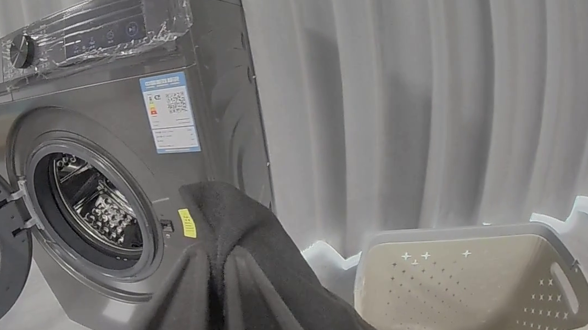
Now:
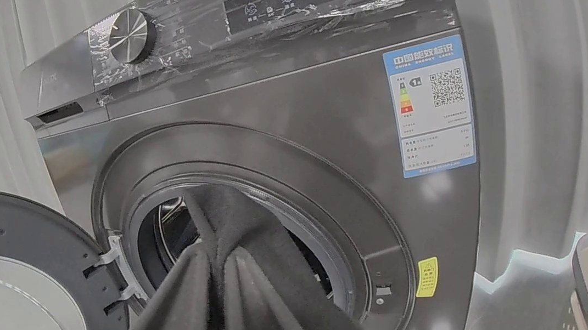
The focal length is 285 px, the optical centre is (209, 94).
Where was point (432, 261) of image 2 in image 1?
[186, 211]
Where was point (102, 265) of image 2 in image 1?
[12, 200]
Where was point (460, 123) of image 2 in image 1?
[186, 125]
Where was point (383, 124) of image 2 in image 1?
[144, 120]
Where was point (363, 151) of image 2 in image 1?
[135, 134]
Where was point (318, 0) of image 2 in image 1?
[104, 45]
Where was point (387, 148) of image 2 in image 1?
[147, 134]
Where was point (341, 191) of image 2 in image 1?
[129, 156]
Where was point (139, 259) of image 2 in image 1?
[36, 197]
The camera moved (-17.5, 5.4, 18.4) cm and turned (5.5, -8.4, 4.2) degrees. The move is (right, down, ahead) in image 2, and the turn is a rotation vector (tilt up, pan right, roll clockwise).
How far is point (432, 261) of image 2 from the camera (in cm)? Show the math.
Same point in image 1: (186, 211)
Lens distortion: too large to triangulate
Estimated depth ~ 20.7 cm
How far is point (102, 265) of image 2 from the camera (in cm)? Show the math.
Same point in image 1: (12, 200)
Lens distortion: too large to triangulate
Estimated depth ~ 39.8 cm
